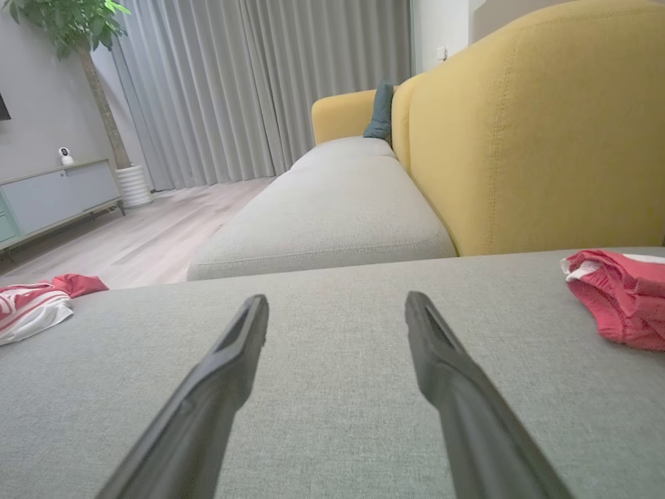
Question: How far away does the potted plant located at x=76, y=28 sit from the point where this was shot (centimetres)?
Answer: 286.7

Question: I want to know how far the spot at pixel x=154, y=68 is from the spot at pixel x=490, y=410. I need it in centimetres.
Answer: 454.7

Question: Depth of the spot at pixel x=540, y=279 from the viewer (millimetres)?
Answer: 371

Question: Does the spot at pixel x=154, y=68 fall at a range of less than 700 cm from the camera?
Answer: yes

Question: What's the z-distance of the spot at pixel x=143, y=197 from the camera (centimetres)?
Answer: 341.7

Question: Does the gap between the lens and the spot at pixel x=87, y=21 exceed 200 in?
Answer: no

